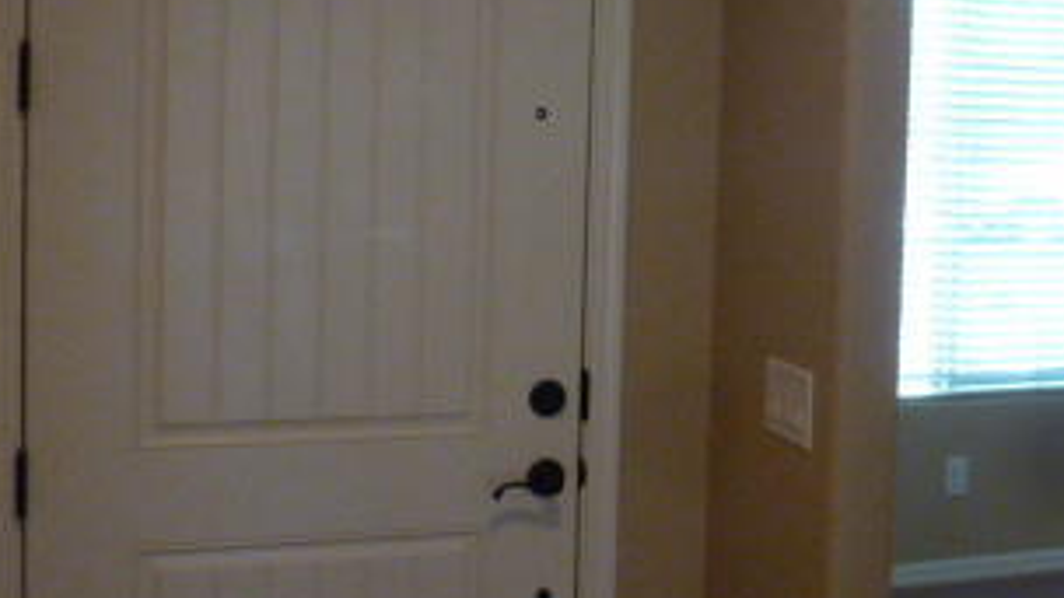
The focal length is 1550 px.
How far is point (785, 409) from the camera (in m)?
2.552
